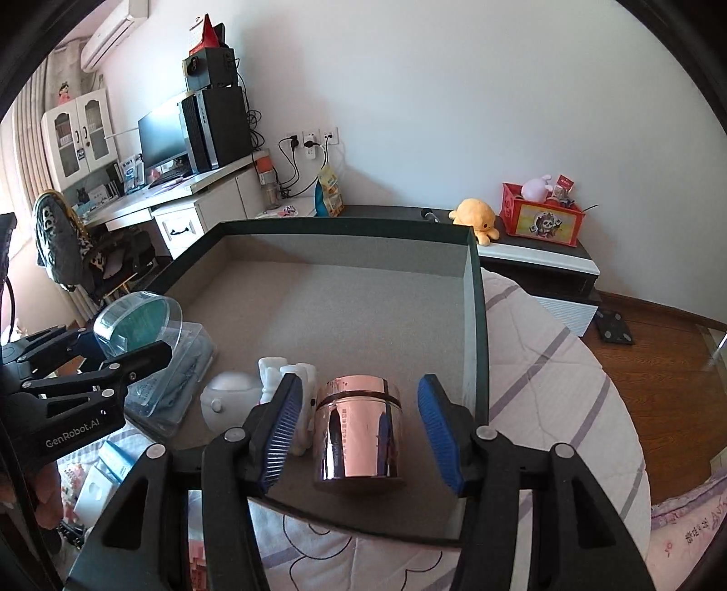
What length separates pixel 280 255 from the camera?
11.83 inches

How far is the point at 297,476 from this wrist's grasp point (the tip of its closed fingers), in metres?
0.069

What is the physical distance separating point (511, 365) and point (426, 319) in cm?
7.8

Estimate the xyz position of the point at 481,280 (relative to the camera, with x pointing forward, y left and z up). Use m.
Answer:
(0.177, -0.084, 0.021)

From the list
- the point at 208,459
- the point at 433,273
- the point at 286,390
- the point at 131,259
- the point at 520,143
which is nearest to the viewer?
the point at 208,459

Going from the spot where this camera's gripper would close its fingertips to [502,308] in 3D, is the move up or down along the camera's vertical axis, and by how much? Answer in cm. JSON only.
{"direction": "up", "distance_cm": 3.9}

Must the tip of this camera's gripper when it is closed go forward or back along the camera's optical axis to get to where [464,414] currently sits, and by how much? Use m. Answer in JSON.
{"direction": "back", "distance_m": 0.045}

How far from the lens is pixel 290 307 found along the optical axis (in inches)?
9.80

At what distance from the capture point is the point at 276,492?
0.429ft

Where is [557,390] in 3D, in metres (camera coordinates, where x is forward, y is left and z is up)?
(0.156, -0.141, -0.056)

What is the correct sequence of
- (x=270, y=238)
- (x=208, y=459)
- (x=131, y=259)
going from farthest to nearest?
(x=131, y=259) → (x=270, y=238) → (x=208, y=459)

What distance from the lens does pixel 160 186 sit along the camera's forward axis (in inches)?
42.08

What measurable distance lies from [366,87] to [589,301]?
4.116ft

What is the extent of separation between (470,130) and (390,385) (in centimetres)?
119.3

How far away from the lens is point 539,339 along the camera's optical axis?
7.58 inches

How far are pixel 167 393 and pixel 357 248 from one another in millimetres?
212

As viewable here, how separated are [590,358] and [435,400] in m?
0.184

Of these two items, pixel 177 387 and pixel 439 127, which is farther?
pixel 439 127

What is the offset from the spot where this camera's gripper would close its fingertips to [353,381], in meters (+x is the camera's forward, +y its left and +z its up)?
(0.005, 0.003, 0.002)

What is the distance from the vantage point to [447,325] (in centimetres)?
21.6

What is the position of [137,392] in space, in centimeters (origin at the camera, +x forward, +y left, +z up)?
(14.5, 15.4, -5.7)

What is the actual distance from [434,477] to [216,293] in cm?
26.5

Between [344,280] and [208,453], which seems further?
[344,280]

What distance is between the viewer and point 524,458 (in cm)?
6.3

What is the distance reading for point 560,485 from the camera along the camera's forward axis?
1.83 inches

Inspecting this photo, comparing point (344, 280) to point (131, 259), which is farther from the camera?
point (131, 259)

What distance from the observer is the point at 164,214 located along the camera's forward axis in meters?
0.894
